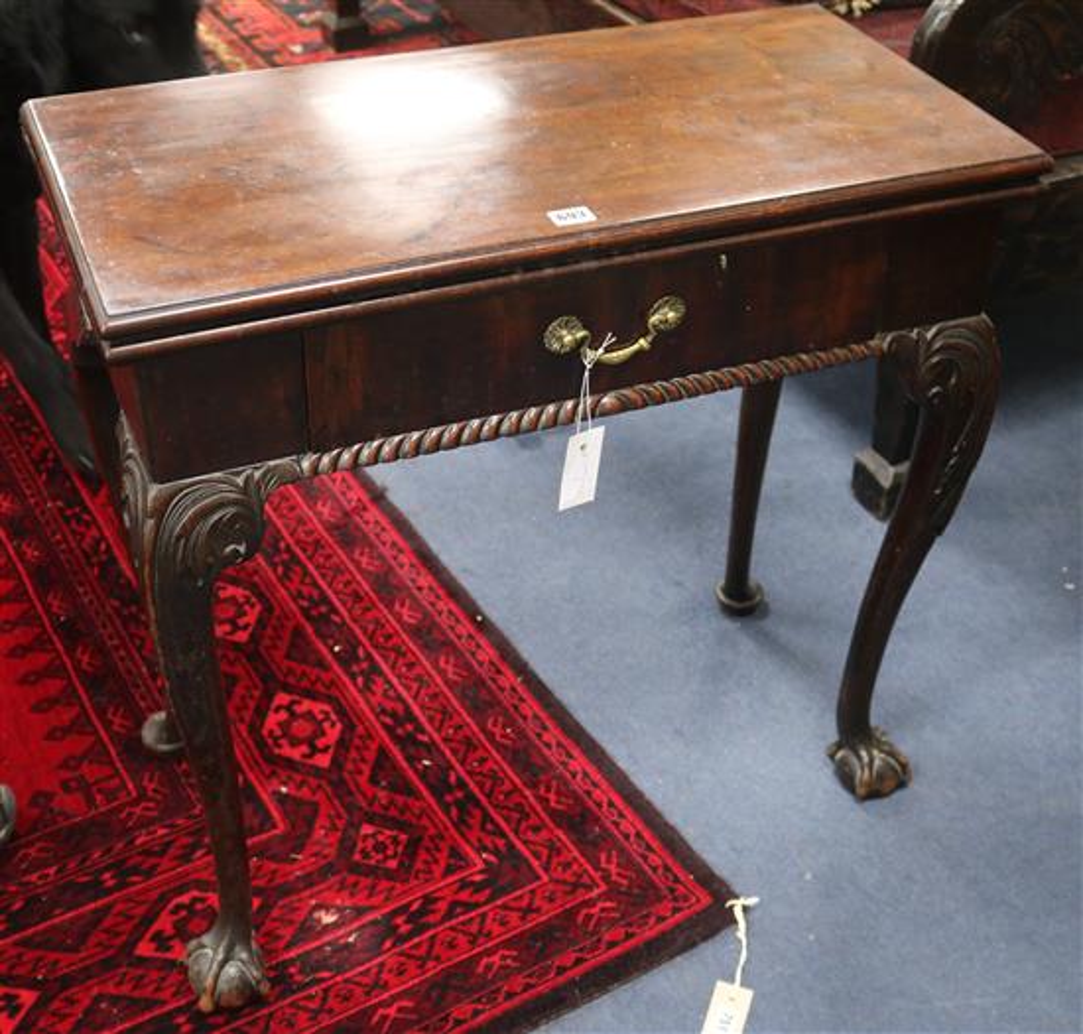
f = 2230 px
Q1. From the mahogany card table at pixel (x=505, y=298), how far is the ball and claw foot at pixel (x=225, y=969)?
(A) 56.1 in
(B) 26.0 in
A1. B

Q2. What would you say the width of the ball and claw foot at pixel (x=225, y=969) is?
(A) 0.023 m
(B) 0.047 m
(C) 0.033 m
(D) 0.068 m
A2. D

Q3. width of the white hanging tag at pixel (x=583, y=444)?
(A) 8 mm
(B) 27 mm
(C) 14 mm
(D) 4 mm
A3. B

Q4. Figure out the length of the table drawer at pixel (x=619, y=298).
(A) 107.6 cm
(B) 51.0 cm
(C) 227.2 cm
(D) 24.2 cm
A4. B

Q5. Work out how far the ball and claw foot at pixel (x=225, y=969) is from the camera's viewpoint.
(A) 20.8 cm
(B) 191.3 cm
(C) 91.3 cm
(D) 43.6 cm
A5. B

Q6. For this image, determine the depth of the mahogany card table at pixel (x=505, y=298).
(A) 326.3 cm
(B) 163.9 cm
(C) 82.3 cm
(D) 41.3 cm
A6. B

